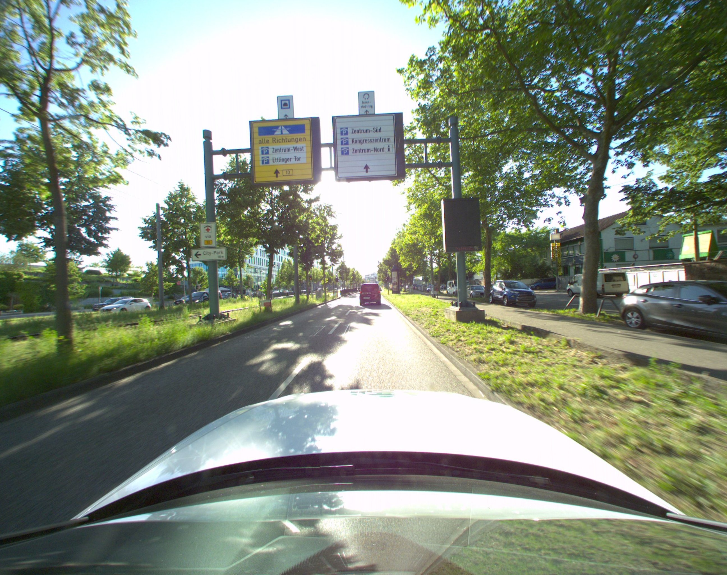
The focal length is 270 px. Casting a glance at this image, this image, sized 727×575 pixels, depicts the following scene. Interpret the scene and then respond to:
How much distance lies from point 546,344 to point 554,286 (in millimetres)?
42023

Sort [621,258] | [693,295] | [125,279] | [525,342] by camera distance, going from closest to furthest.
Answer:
[525,342]
[693,295]
[621,258]
[125,279]

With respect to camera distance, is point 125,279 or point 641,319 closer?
point 641,319

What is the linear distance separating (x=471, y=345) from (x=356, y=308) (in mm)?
13576

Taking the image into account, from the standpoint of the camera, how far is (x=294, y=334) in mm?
8893

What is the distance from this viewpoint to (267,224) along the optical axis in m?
12.9

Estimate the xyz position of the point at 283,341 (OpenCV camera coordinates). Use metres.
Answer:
(-2.44, 1.58, 7.82)

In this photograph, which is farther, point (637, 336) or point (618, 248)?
point (618, 248)

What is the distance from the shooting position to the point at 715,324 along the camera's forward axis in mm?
5962

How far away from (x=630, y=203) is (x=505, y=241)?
26.6 meters

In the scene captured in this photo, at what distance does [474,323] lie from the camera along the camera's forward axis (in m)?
8.65

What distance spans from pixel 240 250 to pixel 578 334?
35.4 metres

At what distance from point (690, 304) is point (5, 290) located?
205ft

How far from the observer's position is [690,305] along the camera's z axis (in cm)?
644

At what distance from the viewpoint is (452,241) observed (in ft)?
32.3

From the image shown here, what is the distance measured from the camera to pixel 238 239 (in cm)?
1409

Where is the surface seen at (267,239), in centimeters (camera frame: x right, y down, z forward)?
(-471, -213, 1268)

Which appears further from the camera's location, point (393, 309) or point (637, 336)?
point (393, 309)

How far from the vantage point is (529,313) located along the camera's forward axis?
11.1 m

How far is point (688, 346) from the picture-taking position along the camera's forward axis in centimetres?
507

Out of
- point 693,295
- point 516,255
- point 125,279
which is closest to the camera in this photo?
point 693,295

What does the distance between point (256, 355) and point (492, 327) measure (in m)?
6.40

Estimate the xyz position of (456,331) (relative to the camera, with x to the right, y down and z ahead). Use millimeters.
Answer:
(2474, 1257, 7640)
